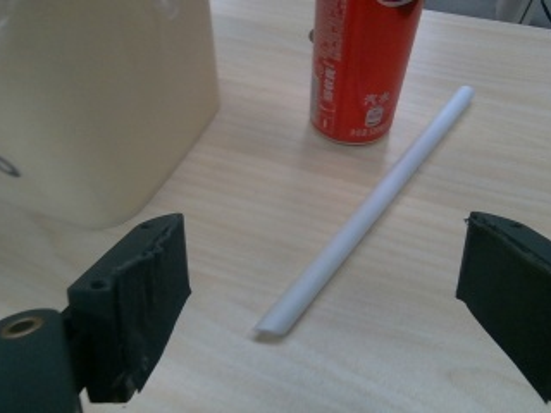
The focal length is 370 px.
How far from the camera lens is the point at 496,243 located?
0.080 meters

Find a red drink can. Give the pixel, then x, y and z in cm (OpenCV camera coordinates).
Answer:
(362, 69), at (4.7, -7.4, 20.0)

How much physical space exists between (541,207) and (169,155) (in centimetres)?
22.3

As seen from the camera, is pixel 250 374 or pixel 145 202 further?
pixel 145 202

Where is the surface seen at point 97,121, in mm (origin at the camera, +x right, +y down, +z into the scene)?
(-80, -38, 169)

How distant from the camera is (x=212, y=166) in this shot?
23.8 cm

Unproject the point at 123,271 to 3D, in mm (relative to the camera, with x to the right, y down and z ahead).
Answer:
(-27, 12, 68)

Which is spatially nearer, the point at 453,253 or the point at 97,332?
the point at 97,332

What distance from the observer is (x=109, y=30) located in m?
0.157

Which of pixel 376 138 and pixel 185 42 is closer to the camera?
pixel 185 42

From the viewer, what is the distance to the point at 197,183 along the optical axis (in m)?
0.230

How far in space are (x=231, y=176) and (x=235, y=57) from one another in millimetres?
136

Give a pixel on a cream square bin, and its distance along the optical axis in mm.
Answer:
(71, 104), 155 mm

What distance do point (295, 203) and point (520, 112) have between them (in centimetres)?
18.8

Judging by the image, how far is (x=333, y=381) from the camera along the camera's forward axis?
0.524 feet

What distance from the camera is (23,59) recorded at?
13.2 centimetres

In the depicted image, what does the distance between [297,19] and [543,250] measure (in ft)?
1.122

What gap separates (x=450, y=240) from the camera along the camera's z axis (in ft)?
0.661

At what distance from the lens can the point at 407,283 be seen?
0.186 metres

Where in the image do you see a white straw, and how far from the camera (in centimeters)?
(372,207), 21.2 centimeters
